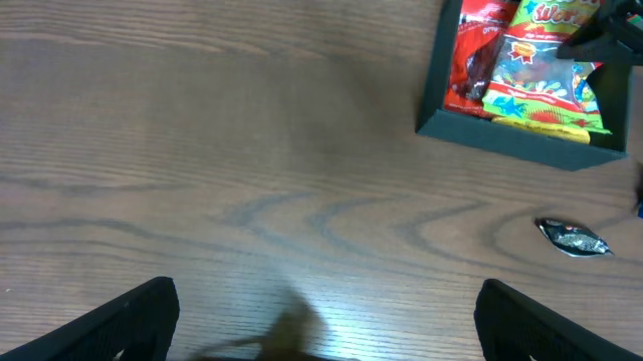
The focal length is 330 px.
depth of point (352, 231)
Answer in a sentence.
Point (352, 231) has a depth from the camera of 39.0 cm.
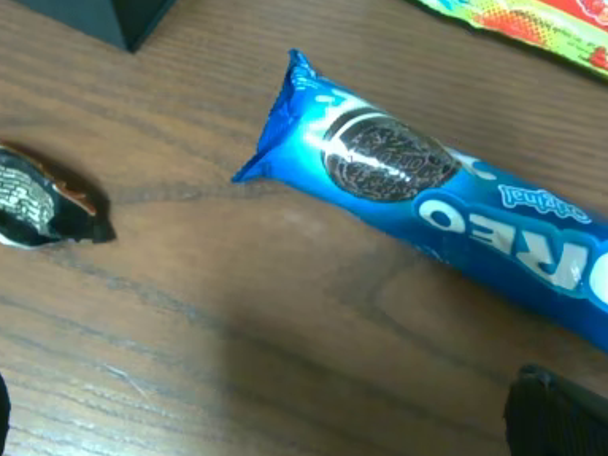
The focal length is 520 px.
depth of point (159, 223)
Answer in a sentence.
Point (159, 223) has a depth from the camera of 21.0 cm.
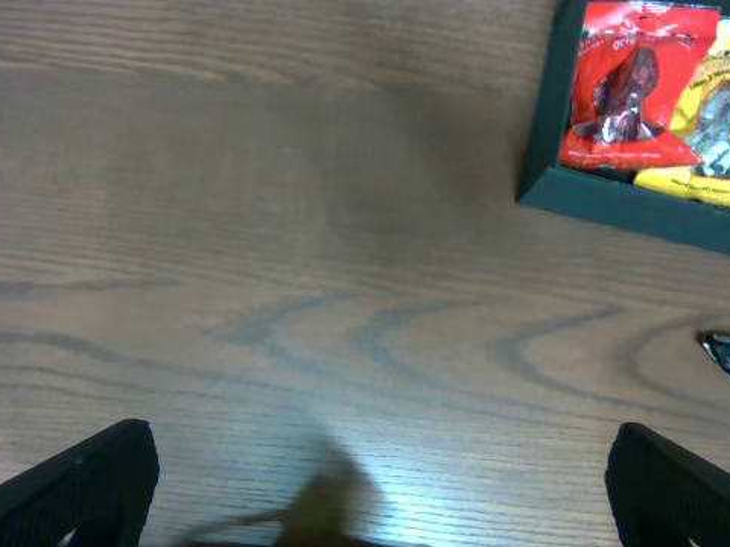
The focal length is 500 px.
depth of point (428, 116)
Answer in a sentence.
Point (428, 116) has a depth from the camera of 42.4 cm.
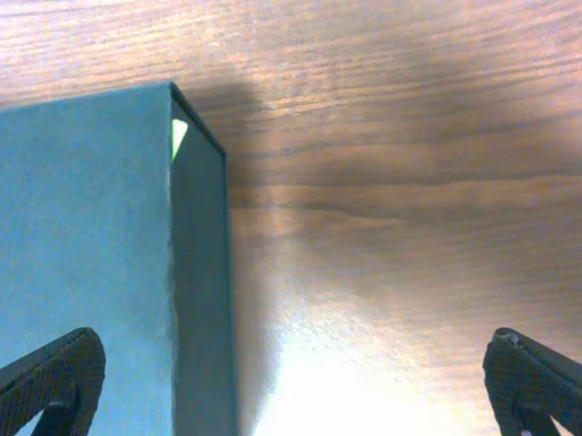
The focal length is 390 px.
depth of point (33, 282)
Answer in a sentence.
Point (33, 282) has a depth from the camera of 15.5 cm.
